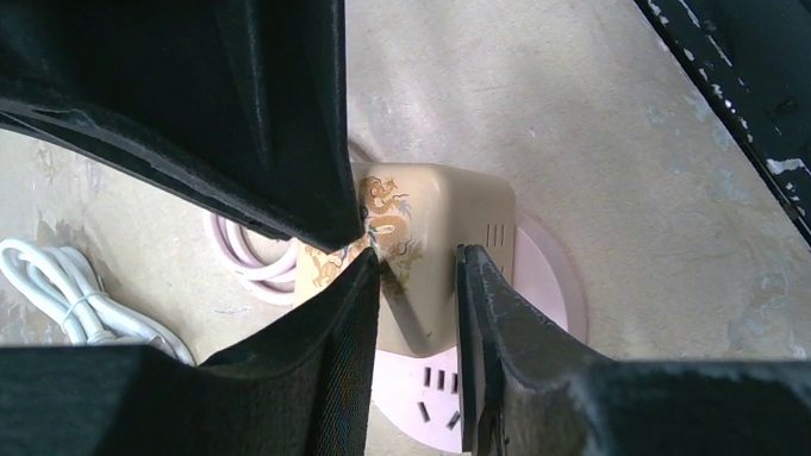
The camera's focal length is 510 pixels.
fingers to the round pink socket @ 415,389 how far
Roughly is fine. 4 in
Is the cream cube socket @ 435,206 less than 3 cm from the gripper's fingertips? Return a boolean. true
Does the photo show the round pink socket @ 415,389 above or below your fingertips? below
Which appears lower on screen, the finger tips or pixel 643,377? pixel 643,377
